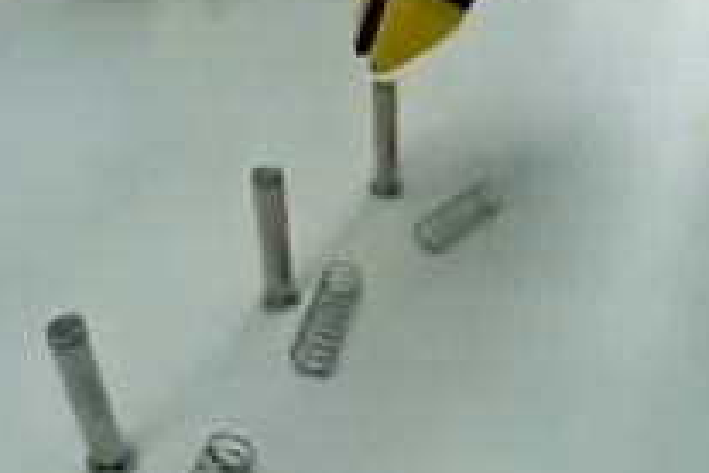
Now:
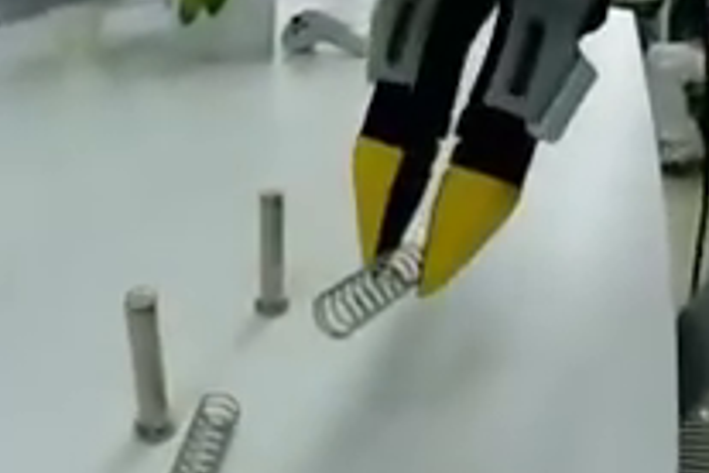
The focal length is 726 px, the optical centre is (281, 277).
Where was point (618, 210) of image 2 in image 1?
out of view
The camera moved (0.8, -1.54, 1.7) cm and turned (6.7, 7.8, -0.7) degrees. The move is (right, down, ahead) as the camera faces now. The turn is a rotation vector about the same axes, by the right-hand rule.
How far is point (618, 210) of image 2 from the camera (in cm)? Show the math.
In image 1: out of view, so can't triangulate
Estimated depth: about 46.0 cm
